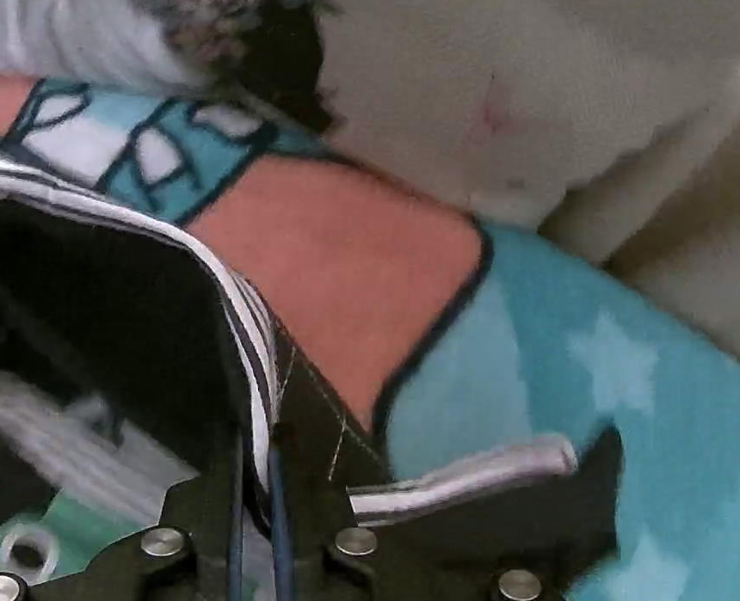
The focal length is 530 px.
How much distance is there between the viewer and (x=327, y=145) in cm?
25.2

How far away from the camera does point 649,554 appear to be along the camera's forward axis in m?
0.21

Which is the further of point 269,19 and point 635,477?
point 635,477

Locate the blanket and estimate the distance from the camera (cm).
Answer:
(687, 413), 24.6 cm

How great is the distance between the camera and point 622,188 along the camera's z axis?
24.1 centimetres

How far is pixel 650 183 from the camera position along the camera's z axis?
230mm

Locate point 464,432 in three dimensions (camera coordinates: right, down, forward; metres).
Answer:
(0.042, 0.056, 0.220)

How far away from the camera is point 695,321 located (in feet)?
0.91

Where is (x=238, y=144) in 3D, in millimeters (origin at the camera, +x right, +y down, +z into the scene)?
(-69, -85, 271)

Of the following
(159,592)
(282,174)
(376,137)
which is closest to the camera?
(159,592)

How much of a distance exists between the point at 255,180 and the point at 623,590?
10.72 inches

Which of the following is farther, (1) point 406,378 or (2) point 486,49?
(1) point 406,378

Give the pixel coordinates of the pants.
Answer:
(51,309)

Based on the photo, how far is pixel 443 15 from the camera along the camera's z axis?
0.14m

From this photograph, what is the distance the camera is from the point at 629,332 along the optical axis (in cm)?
26.2

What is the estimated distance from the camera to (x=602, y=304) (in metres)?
0.27

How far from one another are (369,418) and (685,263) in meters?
0.20

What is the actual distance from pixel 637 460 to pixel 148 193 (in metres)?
0.28

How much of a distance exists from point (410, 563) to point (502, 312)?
18.4cm
